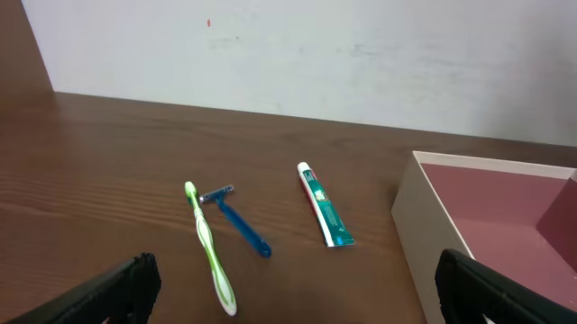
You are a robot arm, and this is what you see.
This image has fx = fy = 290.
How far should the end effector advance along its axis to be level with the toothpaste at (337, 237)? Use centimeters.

18.2 cm

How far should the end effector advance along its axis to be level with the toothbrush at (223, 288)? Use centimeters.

10.9 cm

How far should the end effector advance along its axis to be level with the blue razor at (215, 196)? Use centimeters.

24.1 cm

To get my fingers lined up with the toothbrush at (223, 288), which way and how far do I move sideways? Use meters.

left by 0.058 m

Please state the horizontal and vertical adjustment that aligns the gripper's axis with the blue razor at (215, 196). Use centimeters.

left by 9.5 cm, down by 12.9 cm

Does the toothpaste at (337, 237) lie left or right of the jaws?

right

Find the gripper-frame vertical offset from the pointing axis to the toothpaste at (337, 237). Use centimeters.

down by 14.3 cm

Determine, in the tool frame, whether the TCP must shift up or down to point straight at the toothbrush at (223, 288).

down

